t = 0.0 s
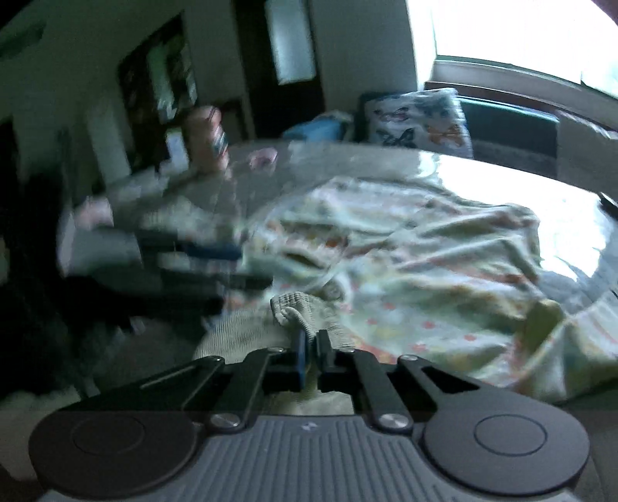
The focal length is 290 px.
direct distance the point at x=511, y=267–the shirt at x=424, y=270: 9.8 cm
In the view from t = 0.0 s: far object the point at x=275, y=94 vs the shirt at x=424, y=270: the point at x=275, y=94
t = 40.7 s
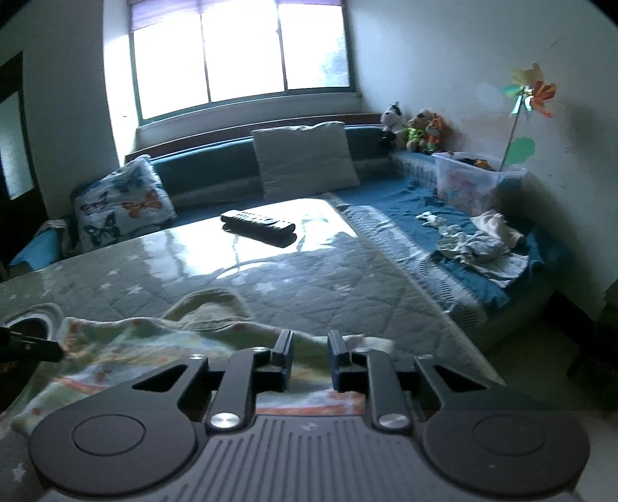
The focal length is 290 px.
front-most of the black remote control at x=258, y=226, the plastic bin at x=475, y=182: the black remote control
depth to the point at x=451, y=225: 110.6 cm
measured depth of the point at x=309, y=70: 229.9 cm
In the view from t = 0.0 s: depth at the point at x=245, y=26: 202.2 cm
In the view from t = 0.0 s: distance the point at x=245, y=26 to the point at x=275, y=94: 86.0 cm
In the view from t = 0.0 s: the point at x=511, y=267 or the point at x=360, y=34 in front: the point at x=511, y=267
